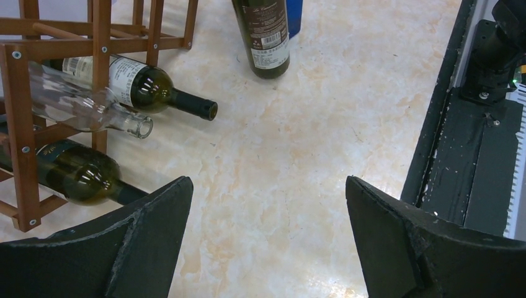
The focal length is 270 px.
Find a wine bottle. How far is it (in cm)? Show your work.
Position in the image: (66, 105)
Edge pixels: (78, 130), (92, 91)
Apparent size = sqrt((92 - 78)^2 + (130 - 91)^2) = 41 px
True size: about 5.1 cm
Depth = focal length * true size / apparent size = 270 * 5.1 / 41 = 33.6 cm
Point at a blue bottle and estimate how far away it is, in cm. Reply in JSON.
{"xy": [294, 13], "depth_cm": 50.2}
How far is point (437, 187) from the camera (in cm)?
41.5
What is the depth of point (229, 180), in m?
0.436
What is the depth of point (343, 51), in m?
0.528
